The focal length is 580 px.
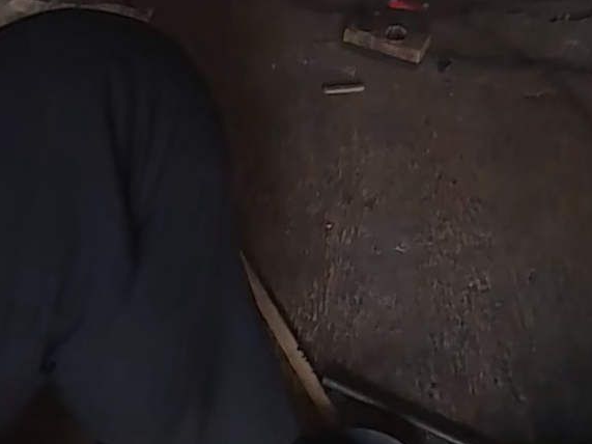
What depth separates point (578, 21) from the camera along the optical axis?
3.304 feet

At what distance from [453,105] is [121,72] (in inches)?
28.05

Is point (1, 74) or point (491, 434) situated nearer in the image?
point (1, 74)

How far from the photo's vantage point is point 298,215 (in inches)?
30.03

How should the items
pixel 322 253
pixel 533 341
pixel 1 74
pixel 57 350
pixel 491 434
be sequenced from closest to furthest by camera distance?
pixel 1 74 → pixel 57 350 → pixel 491 434 → pixel 533 341 → pixel 322 253

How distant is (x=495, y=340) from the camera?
67.1cm

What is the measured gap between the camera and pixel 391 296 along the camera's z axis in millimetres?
699

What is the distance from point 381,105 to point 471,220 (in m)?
0.25

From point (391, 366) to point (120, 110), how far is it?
18.79 inches

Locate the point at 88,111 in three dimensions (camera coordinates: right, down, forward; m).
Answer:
(-0.098, -0.052, 0.275)

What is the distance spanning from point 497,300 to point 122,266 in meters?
0.52

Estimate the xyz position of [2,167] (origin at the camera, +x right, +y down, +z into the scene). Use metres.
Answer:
(-0.142, -0.027, 0.285)

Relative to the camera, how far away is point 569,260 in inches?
28.72

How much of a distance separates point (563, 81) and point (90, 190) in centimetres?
86.1

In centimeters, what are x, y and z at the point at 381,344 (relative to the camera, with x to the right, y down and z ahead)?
(9.9, 14.3, 66.9)

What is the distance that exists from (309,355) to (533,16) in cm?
72.5

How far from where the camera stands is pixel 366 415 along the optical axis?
61.6cm

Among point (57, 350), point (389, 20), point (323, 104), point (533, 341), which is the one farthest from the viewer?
point (389, 20)

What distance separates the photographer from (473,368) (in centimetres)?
64.9

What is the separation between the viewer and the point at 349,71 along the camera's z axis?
921 mm

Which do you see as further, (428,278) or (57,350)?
(428,278)

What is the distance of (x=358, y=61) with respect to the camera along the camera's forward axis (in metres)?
0.95
